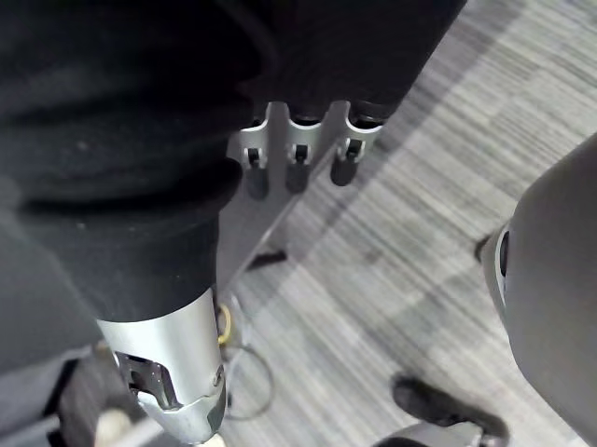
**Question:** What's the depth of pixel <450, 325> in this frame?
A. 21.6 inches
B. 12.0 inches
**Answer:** A.

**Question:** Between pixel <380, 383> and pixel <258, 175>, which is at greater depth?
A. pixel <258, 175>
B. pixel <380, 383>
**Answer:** B.

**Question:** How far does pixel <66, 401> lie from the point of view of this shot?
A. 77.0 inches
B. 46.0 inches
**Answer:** B.

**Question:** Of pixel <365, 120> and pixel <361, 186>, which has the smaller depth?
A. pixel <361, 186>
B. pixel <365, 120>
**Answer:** B.

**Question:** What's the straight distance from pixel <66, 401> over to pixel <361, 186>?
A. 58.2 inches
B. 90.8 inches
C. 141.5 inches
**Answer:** A.

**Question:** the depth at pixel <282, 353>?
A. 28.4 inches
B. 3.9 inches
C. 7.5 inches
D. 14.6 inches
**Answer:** A.

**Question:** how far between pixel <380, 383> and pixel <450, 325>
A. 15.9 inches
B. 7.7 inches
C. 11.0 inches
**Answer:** B.

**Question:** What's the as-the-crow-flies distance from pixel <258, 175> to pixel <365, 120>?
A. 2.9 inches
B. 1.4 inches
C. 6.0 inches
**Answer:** A.

